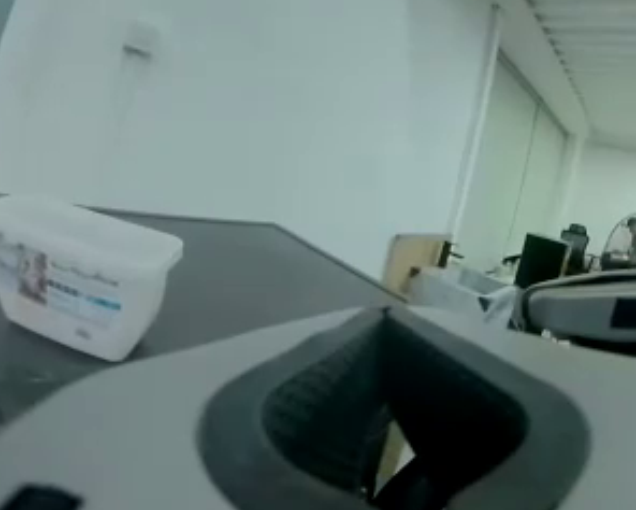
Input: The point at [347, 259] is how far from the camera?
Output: 156.3cm
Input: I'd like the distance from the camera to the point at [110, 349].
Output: 24.5cm
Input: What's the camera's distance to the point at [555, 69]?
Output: 230.4cm
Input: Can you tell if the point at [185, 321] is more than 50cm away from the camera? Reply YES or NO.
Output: NO
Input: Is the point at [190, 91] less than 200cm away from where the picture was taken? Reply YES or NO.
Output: YES
